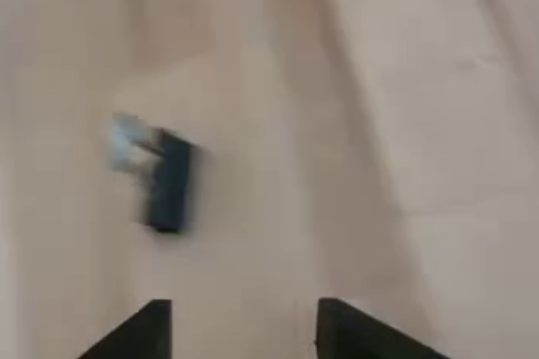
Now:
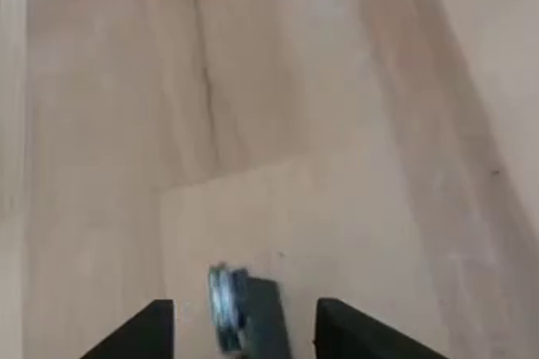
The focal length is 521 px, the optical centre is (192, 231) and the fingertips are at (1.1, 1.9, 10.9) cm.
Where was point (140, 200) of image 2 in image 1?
[88, 96]
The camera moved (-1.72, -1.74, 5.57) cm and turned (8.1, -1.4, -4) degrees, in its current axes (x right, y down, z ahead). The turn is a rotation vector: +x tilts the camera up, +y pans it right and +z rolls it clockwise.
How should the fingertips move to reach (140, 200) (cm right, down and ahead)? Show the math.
Match in image 1: (88, 96)
Lens distortion: small
With the camera's turn undone = (88, 96) rotated by (-8.1, 1.4, 4) degrees = (111, 166)
Parallax in y = 166 − 200 = -34 px
Pixels from centre = 166 − 231 = -65 px
Depth = (focal length × move down − pixels from centre × move ahead) / parallax = (521 × (-1.74) − (-65) × 5.57) / (-34) = (-906.54 − (-362.05)) / (-34) = -544.49 / (-34) = 16.0 cm
Right of the camera = (x − centre x) × depth / focal length = (140 − 192) × 16.0 / 521 = -1.6 cm
Down from the camera = (y − centre y) × depth / focal length = (200 − 231) × 16.0 / 521 = -1.0 cm
Offset = (right, down, depth) − fingertips = (-1.6, -1.0, 16.0) − (1.1, 1.9, 10.9) = (-2.7, -2.9, 5.1) cm
Would the fingertips close on that exact spot? no
